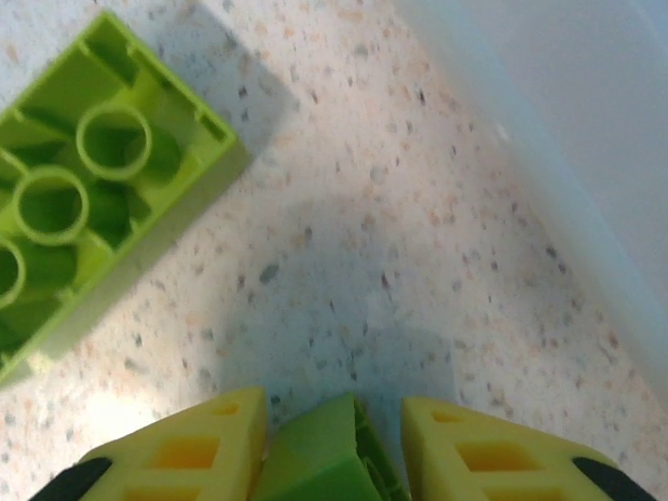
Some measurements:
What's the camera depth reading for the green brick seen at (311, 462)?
69 millimetres
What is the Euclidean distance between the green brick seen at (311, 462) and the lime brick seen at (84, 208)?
58 millimetres
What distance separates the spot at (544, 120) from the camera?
64 millimetres
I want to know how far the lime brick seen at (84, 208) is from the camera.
73 millimetres
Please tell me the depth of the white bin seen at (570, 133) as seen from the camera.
63 millimetres
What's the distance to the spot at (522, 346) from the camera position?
99 millimetres
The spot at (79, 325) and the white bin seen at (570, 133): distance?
94 millimetres
